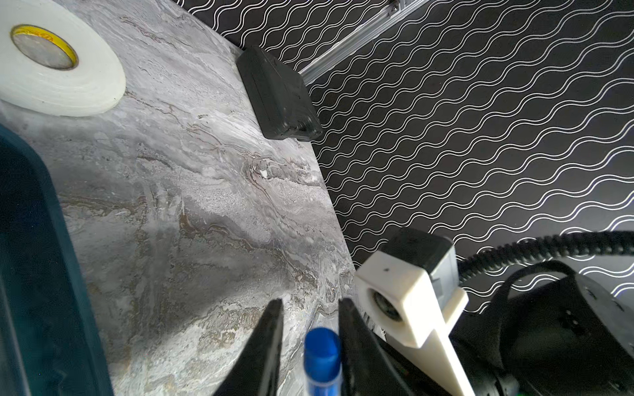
[request] How far apart are the jaw tips and the blue cap? Reply in plain English.
[reply] Straight-line range from the fingertips to the blue cap: 20 millimeters.
